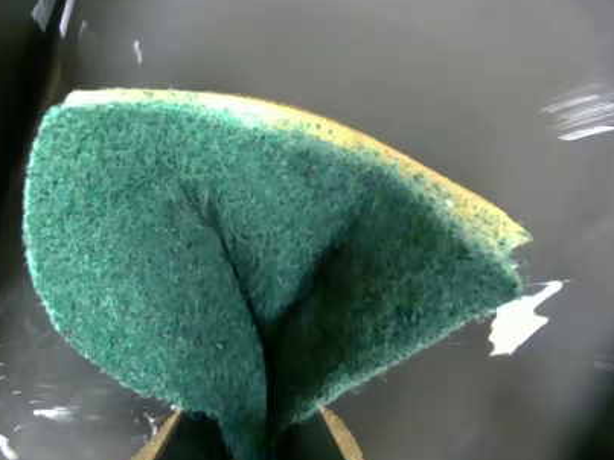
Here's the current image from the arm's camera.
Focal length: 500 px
What's the 3D distance the surface at [459, 175] to the surface at [546, 198] (mm)? Tell me briefly.
Roughly 27 mm.
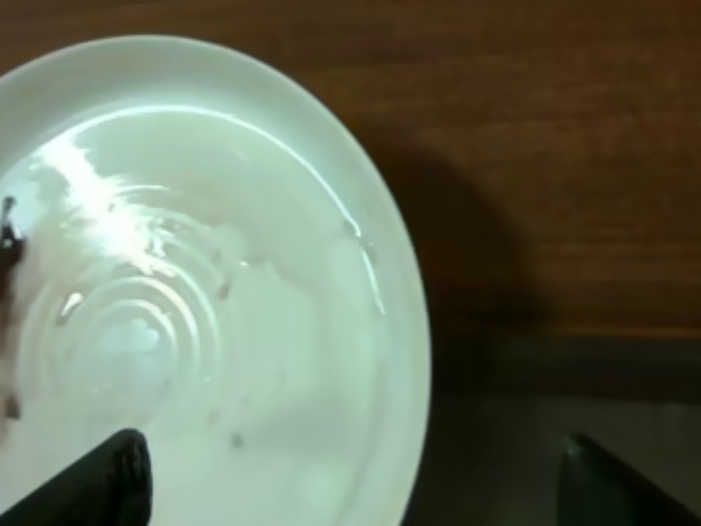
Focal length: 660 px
What's the 3D distance the surface at [565, 380] to the surface at [106, 160] (mm)? Tell me briefly.
Roughly 151 mm.
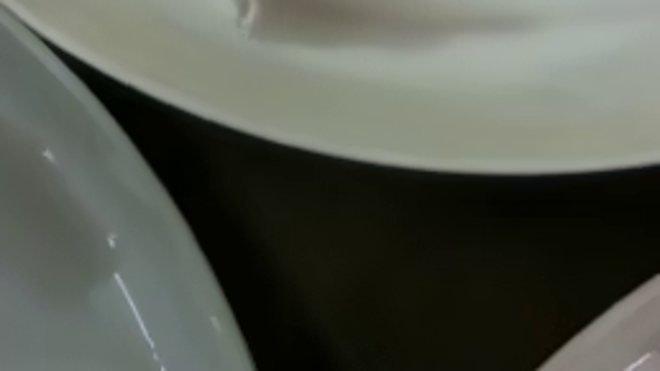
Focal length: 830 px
What's the 3D distance the surface at [349, 180] to the surface at [413, 277] (mm)? Tell me briefly.
Roughly 15 mm.
